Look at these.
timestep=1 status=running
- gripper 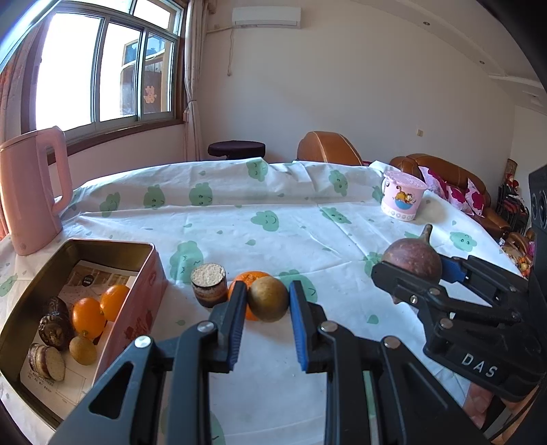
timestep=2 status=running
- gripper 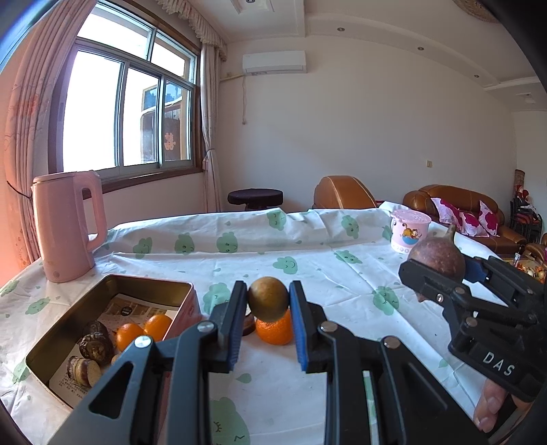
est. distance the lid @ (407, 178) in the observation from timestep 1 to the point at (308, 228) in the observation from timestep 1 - 266 millimeters
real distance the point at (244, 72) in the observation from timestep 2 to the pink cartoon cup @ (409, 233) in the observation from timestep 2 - 2721 millimeters
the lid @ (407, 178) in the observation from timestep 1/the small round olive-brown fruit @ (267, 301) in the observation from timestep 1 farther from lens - The lid
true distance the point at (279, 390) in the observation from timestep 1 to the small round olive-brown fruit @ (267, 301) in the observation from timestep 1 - 79 millimeters
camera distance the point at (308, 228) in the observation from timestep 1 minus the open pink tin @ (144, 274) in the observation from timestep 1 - 163 millimeters
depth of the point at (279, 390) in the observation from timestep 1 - 122 millimeters
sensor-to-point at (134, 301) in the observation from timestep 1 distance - 134 millimeters
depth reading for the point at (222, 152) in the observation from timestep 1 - 1902 millimeters
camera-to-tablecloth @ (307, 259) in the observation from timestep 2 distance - 393 millimeters
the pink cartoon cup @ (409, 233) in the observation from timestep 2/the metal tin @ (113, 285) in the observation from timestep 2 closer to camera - The metal tin
